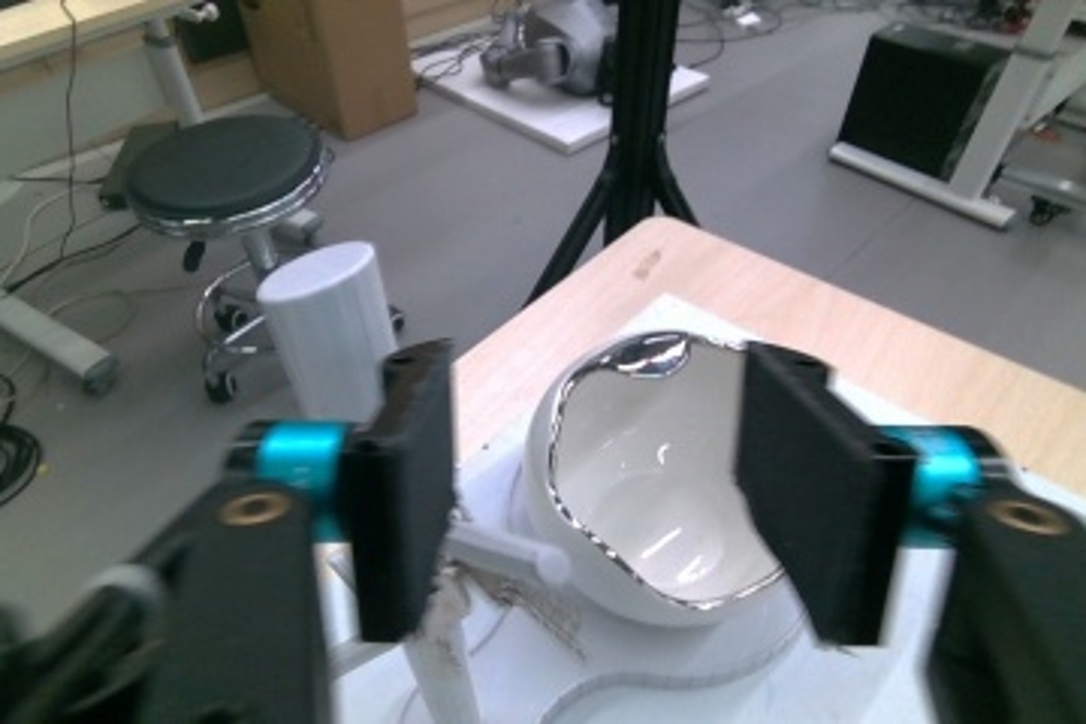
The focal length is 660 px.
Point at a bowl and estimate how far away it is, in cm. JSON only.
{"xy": [635, 499], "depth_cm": 32.4}
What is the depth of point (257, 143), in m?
1.11
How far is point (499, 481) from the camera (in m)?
0.38
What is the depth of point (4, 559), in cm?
105.8
